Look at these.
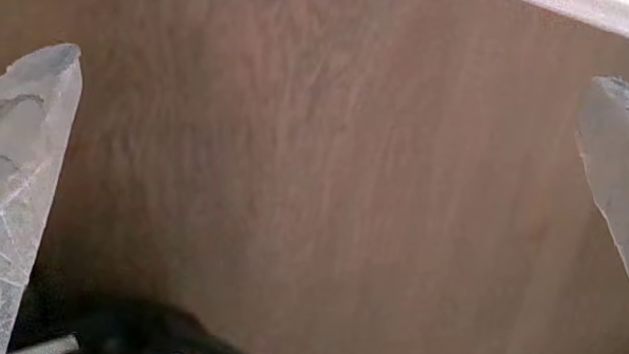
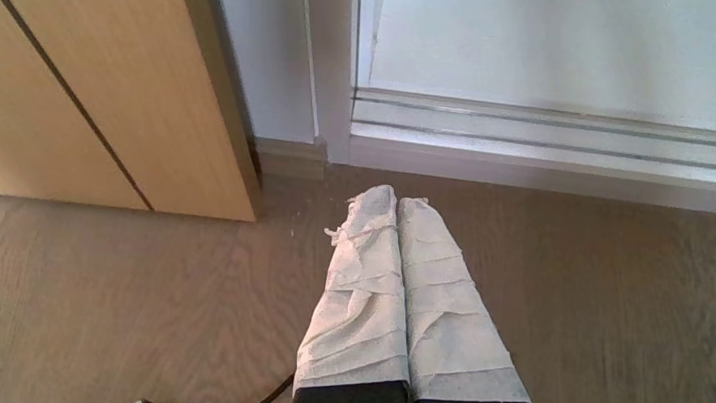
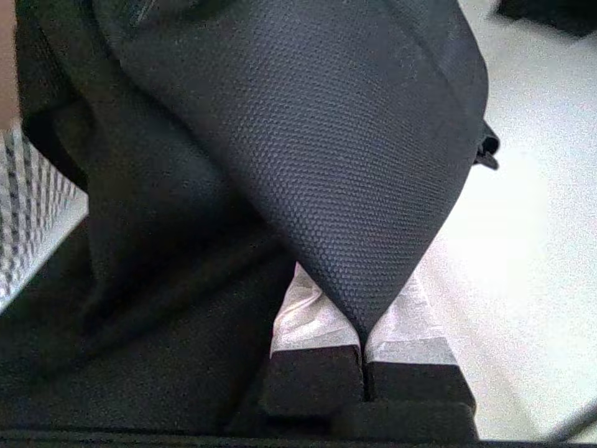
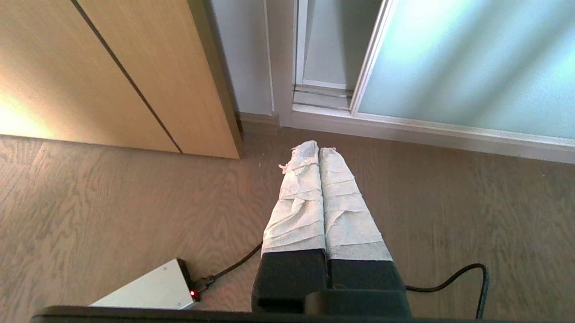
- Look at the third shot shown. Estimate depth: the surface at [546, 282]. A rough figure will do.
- 0.6 m
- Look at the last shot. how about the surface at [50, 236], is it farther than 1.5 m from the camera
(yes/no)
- no
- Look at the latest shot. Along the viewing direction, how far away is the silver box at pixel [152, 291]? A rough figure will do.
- 0.6 m
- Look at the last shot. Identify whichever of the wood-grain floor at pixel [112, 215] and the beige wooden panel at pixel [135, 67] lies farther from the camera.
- the wood-grain floor
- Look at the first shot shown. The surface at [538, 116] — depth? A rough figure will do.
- 1.3 m
